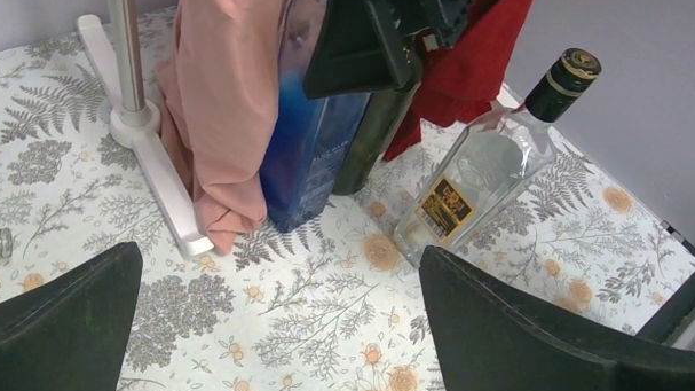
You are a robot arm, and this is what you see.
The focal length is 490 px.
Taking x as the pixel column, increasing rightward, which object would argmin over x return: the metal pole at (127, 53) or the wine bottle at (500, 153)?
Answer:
the metal pole
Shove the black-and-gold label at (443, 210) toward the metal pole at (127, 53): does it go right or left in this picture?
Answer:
left
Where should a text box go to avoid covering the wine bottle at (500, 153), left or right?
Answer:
left
